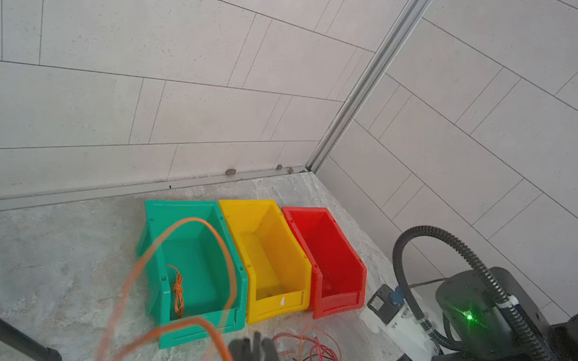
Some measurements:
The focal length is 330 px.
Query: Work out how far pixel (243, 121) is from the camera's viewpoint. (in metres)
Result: I'd say 0.667 metres.
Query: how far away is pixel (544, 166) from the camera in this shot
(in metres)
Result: It's 0.643 metres away.
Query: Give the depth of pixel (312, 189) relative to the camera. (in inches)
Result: It's roughly 33.1 inches from the lens.
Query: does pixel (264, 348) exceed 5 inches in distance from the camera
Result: no
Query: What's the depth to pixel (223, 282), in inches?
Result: I'd say 19.1 inches.
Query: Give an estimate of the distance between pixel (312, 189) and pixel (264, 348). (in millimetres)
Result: Somewhere around 755 millimetres.
